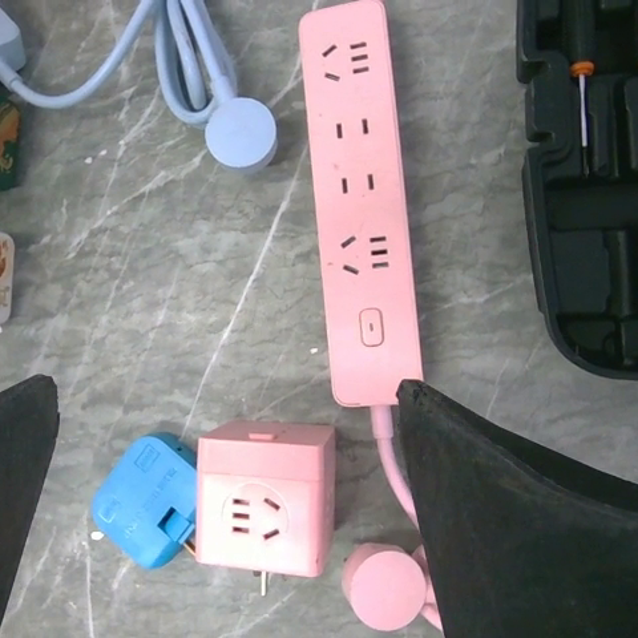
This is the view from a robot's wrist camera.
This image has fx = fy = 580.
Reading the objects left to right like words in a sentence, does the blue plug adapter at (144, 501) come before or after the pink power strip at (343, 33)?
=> before
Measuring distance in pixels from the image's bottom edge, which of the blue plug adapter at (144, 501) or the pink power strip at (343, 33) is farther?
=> the pink power strip
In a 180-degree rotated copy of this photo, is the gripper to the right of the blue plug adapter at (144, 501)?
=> no
